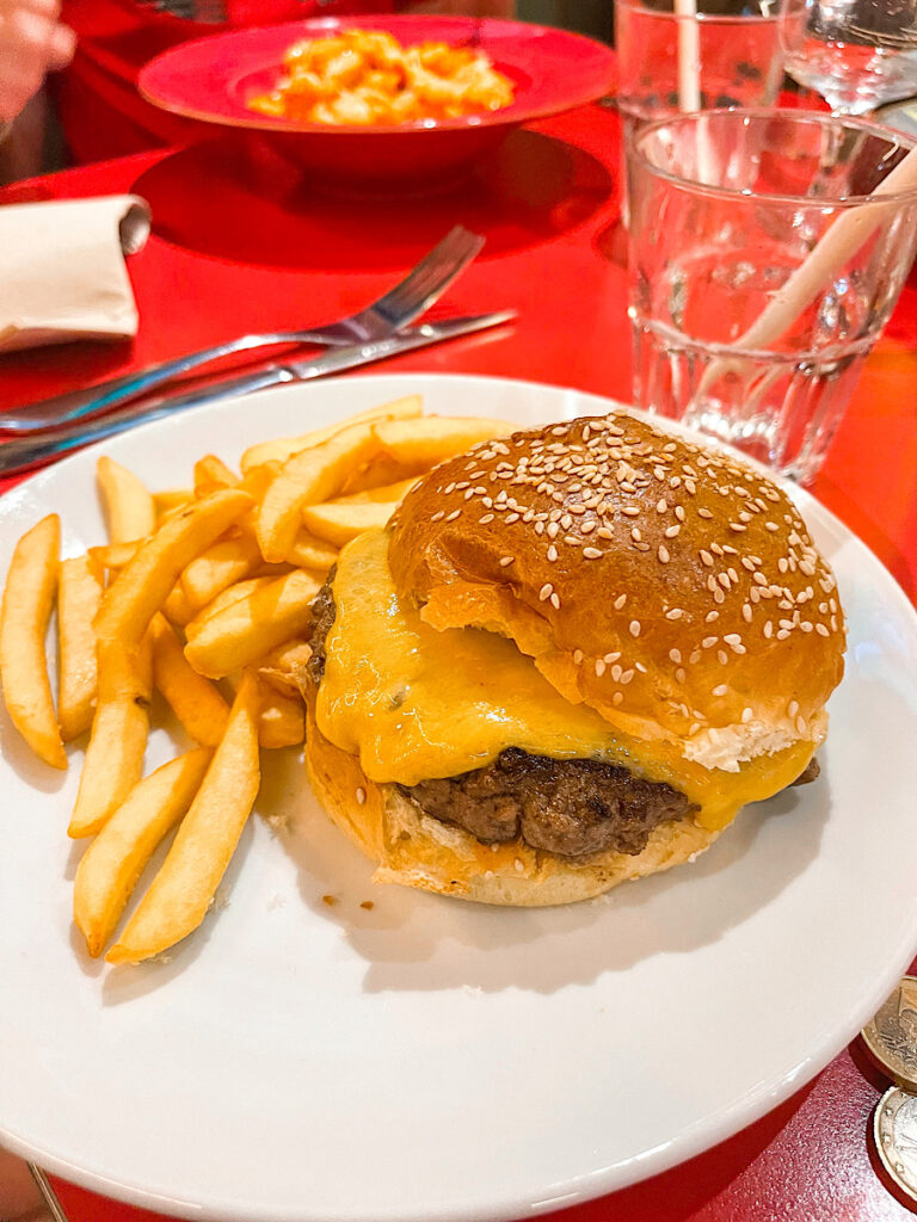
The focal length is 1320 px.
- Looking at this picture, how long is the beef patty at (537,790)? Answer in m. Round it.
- 0.12 metres.
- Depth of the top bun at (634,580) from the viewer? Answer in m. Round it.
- 0.30 metres.
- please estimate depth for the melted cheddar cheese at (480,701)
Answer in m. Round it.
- 0.30 metres.
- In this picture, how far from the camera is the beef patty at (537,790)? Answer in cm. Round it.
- 30 centimetres.
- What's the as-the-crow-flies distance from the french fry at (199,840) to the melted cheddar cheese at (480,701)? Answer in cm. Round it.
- 7 centimetres.
